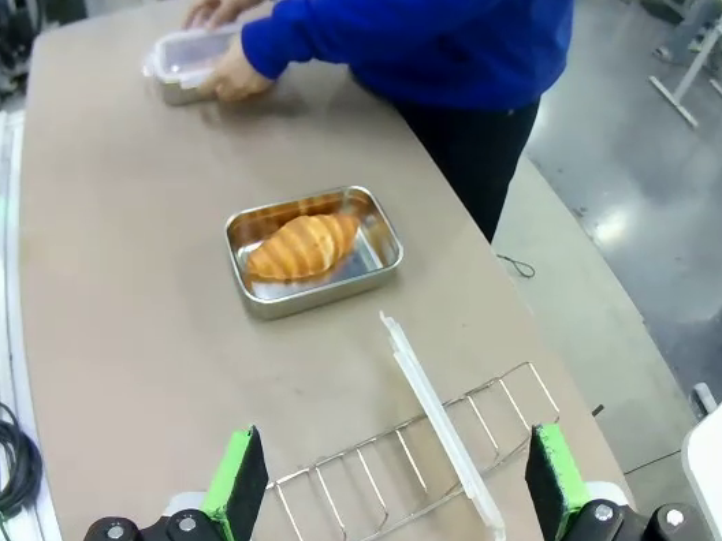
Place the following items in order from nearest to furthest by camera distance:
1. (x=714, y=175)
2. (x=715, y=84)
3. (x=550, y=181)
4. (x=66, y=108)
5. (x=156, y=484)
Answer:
(x=156, y=484), (x=66, y=108), (x=550, y=181), (x=714, y=175), (x=715, y=84)

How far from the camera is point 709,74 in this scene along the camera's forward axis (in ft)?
10.003

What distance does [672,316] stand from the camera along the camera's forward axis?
1.724m

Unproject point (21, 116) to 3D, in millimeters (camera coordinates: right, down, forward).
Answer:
(-730, -337, 854)

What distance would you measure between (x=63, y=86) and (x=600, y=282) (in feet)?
5.997

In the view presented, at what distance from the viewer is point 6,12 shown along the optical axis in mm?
1932

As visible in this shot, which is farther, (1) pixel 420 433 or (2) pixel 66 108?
(2) pixel 66 108

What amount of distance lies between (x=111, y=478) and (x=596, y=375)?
1.542 meters

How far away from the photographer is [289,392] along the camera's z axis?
0.506 meters

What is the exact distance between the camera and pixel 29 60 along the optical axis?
6.563 feet

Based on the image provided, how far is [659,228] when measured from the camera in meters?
1.987

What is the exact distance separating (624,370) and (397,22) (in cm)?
149.5

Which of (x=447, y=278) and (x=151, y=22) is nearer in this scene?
(x=447, y=278)

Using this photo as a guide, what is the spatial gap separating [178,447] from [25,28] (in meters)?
2.576

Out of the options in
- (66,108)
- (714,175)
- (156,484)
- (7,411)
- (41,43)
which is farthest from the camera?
(714,175)

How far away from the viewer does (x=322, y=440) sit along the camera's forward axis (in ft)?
1.579

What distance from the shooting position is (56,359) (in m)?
0.484

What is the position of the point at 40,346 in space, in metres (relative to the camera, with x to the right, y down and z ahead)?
(-0.374, 0.086, 0.489)

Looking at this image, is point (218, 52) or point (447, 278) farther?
point (218, 52)

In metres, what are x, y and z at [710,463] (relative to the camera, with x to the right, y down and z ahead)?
(0.468, 0.255, 0.509)

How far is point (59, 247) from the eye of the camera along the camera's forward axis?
0.560m

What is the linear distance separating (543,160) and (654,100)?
124.8 cm

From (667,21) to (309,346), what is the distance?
469.5 centimetres
